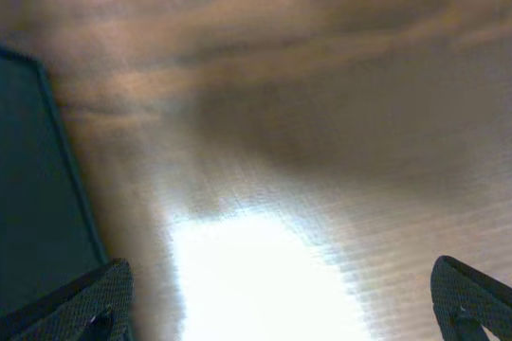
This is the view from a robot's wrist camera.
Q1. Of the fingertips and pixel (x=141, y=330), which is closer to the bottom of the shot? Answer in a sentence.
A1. Pixel (x=141, y=330) is nearer the bottom of the shot than the fingertips.

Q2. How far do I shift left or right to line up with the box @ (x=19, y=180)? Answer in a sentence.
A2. The TCP must translate sideways to align with the box @ (x=19, y=180), by 10.0 centimetres to the left.

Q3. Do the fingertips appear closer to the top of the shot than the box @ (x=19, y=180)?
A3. No.

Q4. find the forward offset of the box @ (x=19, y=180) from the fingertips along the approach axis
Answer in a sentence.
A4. The approach-axis offset between the TCP and the box @ (x=19, y=180) is 3.3 centimetres.

